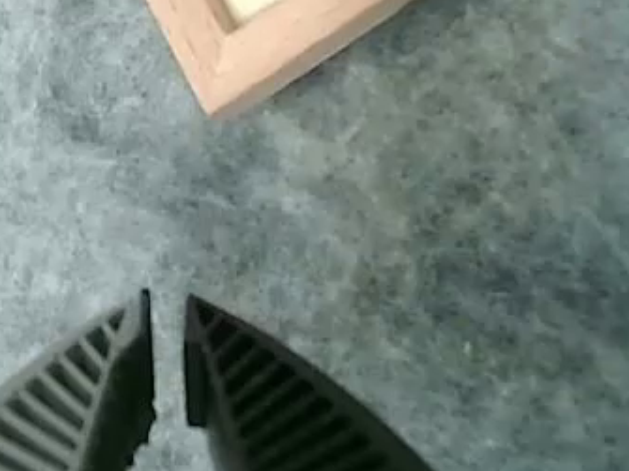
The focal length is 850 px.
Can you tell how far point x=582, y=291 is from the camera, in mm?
I'd estimate 128mm.
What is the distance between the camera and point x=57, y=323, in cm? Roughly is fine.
About 16cm.
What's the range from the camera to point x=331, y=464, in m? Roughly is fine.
I'd say 0.09m.
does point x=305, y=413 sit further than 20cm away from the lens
nope
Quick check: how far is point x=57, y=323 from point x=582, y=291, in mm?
Approximately 92mm.
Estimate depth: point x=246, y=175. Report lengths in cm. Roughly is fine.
Looks like 14cm.
